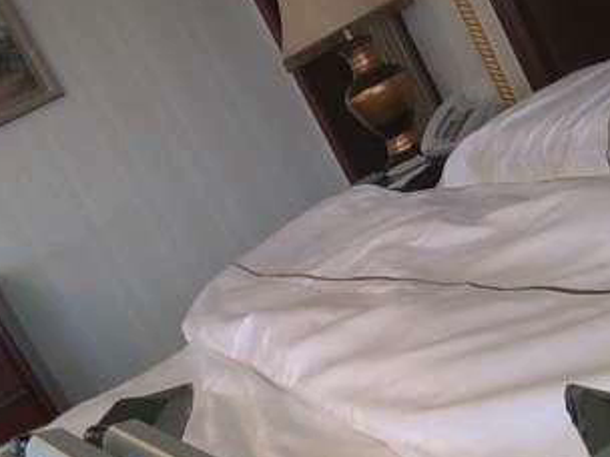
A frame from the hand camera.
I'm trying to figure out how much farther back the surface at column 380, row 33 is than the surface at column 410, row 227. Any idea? approx. 1.59 meters
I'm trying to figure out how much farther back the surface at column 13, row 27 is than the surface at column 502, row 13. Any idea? approx. 1.38 meters
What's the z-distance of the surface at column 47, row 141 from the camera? approx. 3.30 meters
